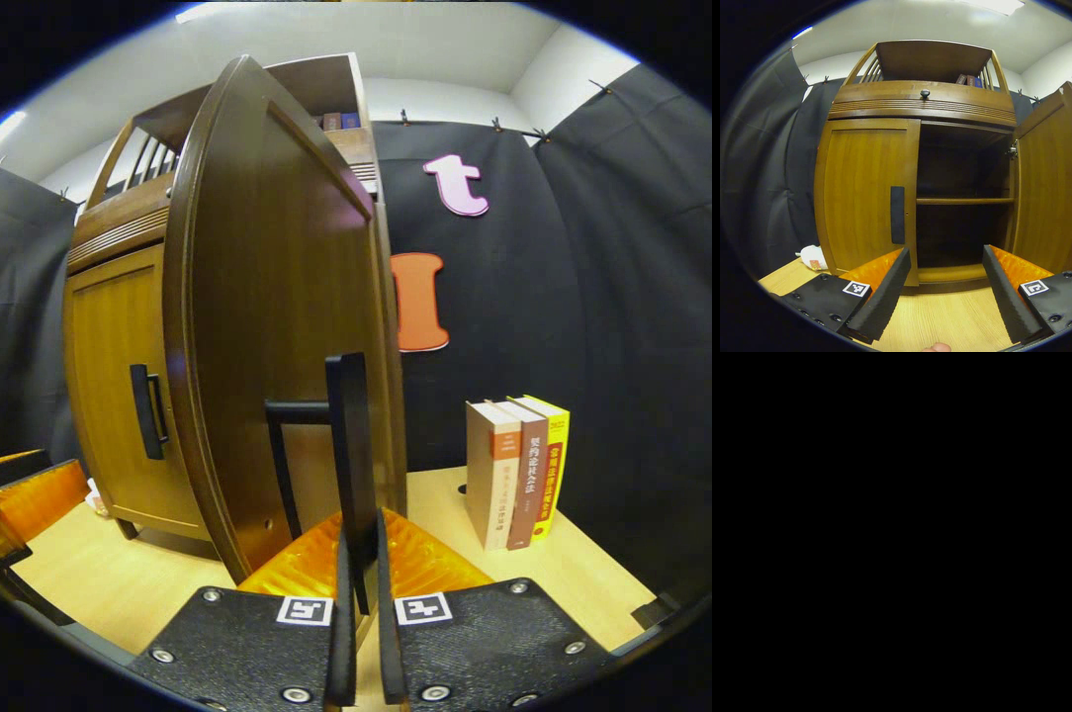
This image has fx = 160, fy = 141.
sensor-to-wooden shoe cabinet at pixel column 922, row 100 distance (centimeters):
39.0
pixel column 1041, row 75 distance from the wooden shoe cabinet at pixel column 922, row 100 (centimeters):
202.6
pixel column 1017, row 99 to pixel column 1007, row 249 dist (centimeters):
129.3
